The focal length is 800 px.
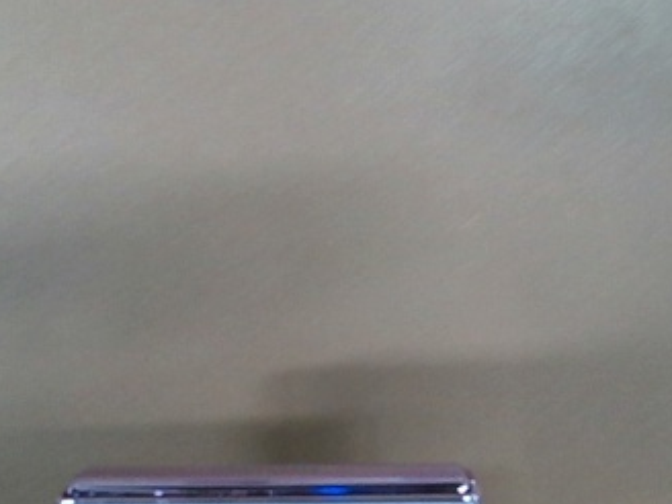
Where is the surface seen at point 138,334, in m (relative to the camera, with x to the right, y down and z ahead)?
(-0.049, 0.021, 0.195)

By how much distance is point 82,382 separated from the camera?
0.647ft

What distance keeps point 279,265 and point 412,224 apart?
3.3 centimetres

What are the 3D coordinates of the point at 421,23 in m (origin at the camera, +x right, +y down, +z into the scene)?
(0.019, -0.052, 0.183)

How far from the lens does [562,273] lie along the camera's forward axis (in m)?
0.192

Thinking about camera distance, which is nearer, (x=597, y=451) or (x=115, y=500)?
(x=115, y=500)

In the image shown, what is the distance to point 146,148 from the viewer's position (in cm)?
18.8

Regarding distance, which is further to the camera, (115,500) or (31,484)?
(31,484)

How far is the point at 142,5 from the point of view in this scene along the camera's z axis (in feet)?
0.599

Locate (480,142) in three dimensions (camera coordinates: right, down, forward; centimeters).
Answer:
(3.4, -2.5, 18.7)

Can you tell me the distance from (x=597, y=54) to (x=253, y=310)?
0.328 ft

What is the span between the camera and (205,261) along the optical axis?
192mm

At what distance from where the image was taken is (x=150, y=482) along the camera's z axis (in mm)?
134

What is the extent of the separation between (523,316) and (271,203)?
0.220 feet

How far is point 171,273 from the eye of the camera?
193 millimetres

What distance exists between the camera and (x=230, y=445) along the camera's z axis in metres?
0.199

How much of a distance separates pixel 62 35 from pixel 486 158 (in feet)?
0.335

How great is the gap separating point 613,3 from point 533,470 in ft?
0.374

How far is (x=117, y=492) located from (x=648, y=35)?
149mm

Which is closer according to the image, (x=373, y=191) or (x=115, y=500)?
(x=115, y=500)

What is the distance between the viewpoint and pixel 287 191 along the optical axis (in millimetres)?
189
